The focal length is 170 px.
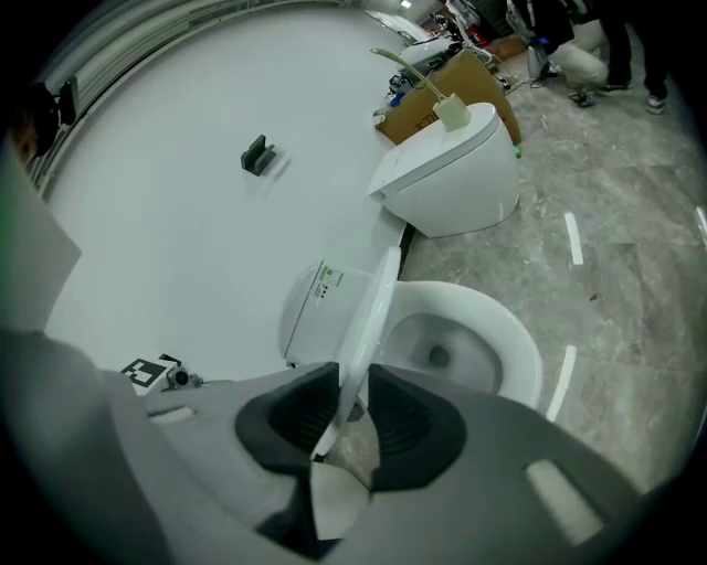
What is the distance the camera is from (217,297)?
62.8 centimetres

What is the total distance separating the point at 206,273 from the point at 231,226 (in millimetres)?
239

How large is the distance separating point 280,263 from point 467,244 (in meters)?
0.973

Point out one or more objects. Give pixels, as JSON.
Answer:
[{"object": "bowl", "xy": [465, 342]}, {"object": "lid", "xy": [370, 309]}]

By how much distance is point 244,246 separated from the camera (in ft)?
2.238

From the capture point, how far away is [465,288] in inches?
11.47

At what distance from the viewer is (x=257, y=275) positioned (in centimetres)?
71.7

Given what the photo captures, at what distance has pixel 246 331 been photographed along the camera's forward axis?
2.276ft

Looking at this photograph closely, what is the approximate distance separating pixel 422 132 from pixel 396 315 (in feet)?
2.957

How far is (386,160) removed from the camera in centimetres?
85.0

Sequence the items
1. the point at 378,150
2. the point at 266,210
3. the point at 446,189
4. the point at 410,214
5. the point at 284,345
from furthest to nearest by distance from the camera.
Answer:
the point at 378,150
the point at 410,214
the point at 266,210
the point at 446,189
the point at 284,345

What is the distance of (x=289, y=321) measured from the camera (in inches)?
20.25

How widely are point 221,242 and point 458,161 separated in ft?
3.330

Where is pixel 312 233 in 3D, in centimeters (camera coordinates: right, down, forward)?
(-21.5, -24.9, 83.5)

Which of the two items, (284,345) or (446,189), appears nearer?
(284,345)

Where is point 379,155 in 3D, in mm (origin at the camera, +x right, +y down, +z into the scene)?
(188, -915, 1033)

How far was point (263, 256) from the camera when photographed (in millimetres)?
726

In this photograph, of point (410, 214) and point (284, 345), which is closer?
point (284, 345)
